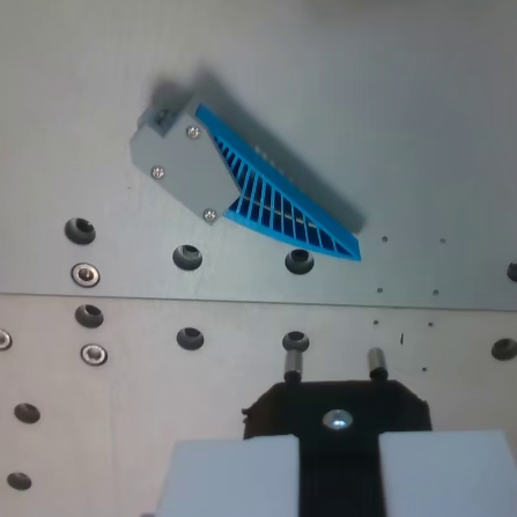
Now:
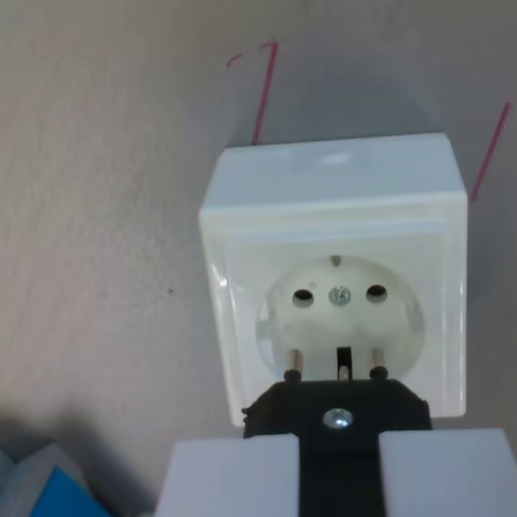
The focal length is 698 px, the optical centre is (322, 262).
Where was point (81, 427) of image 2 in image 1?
[210, 81]
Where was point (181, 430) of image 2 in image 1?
[270, 68]
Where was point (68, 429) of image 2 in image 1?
[203, 84]
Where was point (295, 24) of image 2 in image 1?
out of view
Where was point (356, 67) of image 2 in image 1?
out of view
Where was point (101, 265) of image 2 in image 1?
out of view
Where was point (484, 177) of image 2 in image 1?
out of view
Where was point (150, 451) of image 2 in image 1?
[255, 90]
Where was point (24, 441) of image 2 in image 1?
[178, 100]
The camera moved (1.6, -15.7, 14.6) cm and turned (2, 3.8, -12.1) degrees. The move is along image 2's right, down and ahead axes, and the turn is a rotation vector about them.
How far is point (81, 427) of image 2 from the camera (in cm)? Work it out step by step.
Same point in image 1: (210, 81)
Lens distortion: small
Without the rotation = (210, 81) rotated by (-2, -3.8, 12.1) degrees = (202, 80)
Parallax in y = 80 - 427 = -347 px
Pixels from centre = 80 - 262 = -182 px
Depth = (focal length × move down - pixels from centre × move ahead) / parallax = (698 × (-15.7) - (-182) × 14.6) / (-347) = (-10958.6 - (-2657.2)) / (-347) = -8301.4 / (-347) = 23.9 cm
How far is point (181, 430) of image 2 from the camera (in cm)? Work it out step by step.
Same point in image 1: (270, 68)
Lens distortion: small
Without the rotation = (270, 68) rotated by (-2, -3.8, 12.1) degrees = (263, 82)
Parallax in y = 82 - 430 = -348 px
Pixels from centre = 82 - 262 = -180 px
Depth = (focal length × move down - pixels from centre × move ahead) / parallax = (698 × (-15.7) - (-180) × 14.6) / (-348) = (-10958.6 - (-2628)) / (-348) = -8330.6 / (-348) = 23.9 cm
